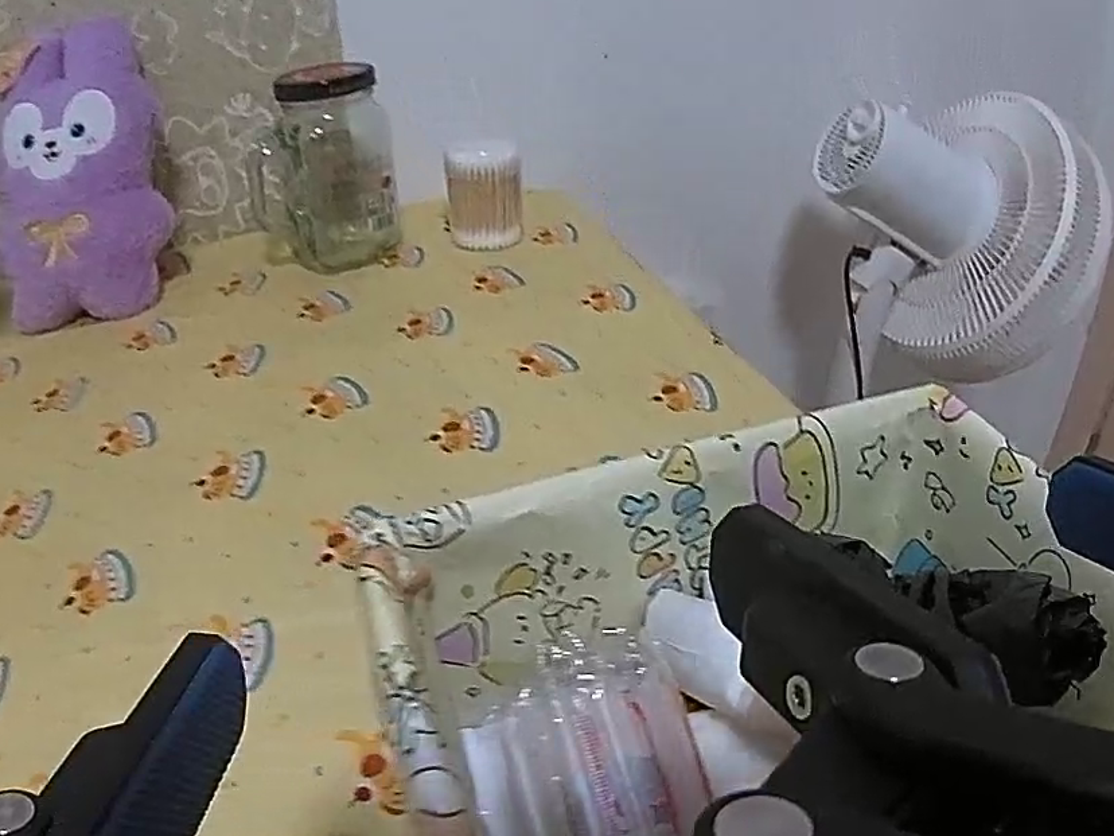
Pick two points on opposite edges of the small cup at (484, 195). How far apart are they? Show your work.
Physical size: about 8.0 cm
Edge pixels: (480, 142), (488, 249)
Apparent size = sqrt((488 - 480)^2 + (249 - 142)^2) = 107 px
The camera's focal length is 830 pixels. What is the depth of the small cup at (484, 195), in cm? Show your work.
Distance from the camera = focal length * physical size / apparent size = 830 * 8.0 / 107 = 62.1 cm
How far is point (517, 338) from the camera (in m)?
0.488
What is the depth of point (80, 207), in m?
0.497
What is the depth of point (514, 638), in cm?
23.4
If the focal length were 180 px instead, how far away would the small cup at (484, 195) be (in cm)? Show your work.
Distance from the camera = focal length * physical size / apparent size = 180 * 8.0 / 107 = 13.5 cm
